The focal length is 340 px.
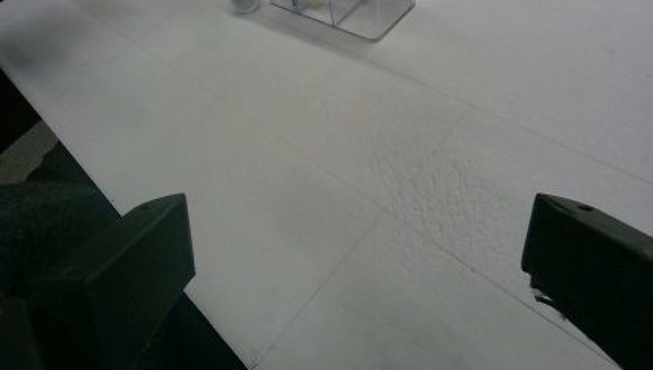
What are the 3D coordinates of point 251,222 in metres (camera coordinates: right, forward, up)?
(-0.045, 0.204, -0.023)

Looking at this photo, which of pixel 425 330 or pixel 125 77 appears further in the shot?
pixel 125 77

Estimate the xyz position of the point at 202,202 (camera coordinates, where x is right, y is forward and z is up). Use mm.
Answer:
(-80, 218, -12)

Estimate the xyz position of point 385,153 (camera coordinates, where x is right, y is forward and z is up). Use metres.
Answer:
(0.038, 0.210, 0.019)

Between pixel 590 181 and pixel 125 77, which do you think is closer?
pixel 590 181

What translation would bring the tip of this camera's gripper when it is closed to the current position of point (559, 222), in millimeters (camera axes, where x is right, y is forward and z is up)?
(46, -34, -2)

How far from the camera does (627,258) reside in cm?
6.3

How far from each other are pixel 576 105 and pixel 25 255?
1.116ft

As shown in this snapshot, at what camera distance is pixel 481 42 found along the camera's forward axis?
24.0 centimetres

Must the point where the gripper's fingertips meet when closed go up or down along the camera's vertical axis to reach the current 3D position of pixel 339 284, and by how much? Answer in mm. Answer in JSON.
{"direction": "down", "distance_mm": 46}

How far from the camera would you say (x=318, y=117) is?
234mm

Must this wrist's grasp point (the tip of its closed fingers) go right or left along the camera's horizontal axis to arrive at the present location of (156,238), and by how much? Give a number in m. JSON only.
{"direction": "left", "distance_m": 0.047}

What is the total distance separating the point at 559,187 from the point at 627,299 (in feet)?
0.45

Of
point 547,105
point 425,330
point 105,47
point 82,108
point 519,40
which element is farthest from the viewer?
point 105,47

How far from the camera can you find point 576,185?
0.585ft

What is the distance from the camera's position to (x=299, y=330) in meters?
0.17

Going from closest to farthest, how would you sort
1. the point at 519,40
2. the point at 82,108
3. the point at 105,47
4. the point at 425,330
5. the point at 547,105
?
the point at 425,330
the point at 547,105
the point at 519,40
the point at 82,108
the point at 105,47

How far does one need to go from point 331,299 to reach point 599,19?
262 mm

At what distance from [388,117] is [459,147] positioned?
0.05m

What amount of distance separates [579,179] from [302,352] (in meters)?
0.17

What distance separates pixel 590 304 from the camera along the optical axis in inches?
2.83

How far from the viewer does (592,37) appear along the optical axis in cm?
22.5

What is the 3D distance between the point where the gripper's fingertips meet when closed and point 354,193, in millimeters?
89

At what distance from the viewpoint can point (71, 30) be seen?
14.12 inches

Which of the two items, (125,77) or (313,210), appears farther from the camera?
(125,77)

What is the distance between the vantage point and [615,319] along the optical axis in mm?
66

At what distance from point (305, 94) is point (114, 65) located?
200 mm
